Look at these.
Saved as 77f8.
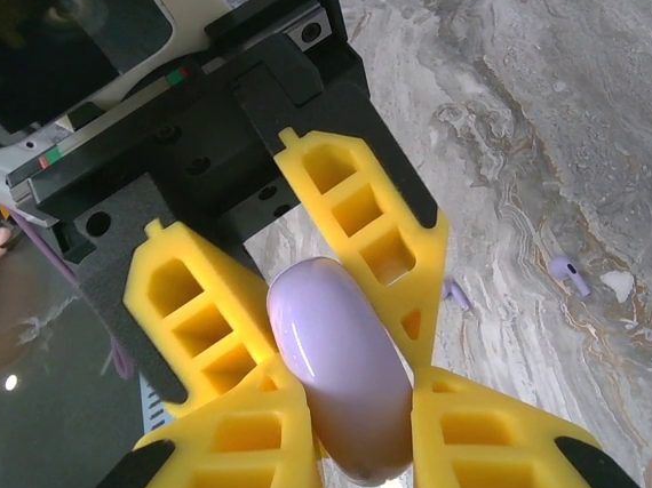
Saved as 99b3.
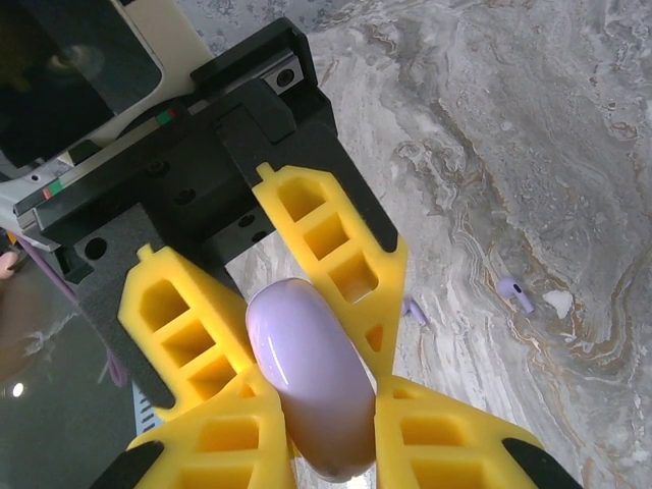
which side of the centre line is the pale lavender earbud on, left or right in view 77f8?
Right.
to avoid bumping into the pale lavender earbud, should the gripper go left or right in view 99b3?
Left.
